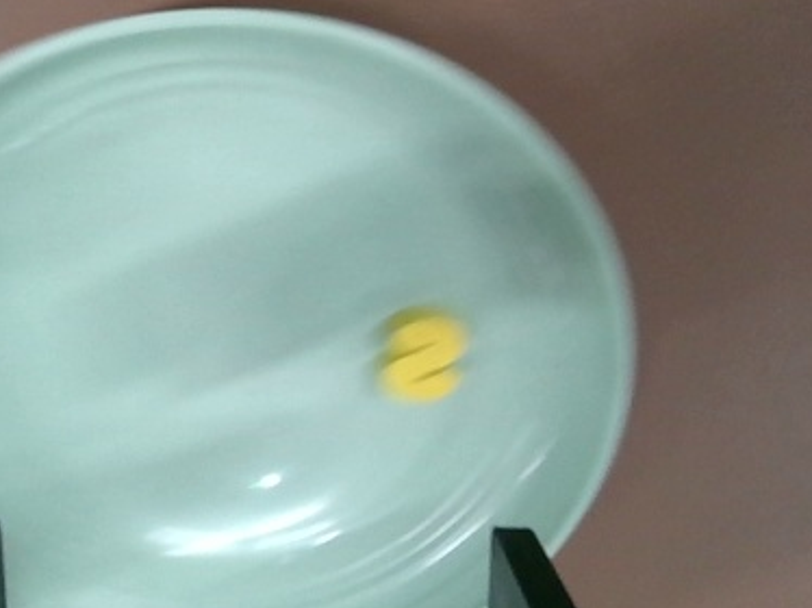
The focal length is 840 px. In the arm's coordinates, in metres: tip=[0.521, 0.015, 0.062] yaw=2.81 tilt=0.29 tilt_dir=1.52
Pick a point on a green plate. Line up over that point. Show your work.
Green plate: pixel (46, 261)
Spot straight below the gripper: (245, 376)
Offset right in the image ≈ -0.046 m
Offset up in the image ≈ 0.036 m
Image right, in the arm's axes = (cos(yaw), sin(yaw)) = (cos(2.81), sin(2.81)) = (-0.946, 0.326)
Image up, in the arm's axes = (-sin(yaw), cos(yaw)) = (-0.326, -0.946)
Move = offset right × image right + offset up × image up = -0.046 × (-0.946, 0.326) + 0.036 × (-0.326, -0.946) = (0.032, -0.049) m
Target = tip + move = (0.521, 0.015) + (0.032, -0.049) = (0.553, -0.034) m
Distance to move = √(0.032² + (-0.049)²) = 0.059 m
Already lined up (within 0.02 m)? 0.059 ≥ 0.02, so no
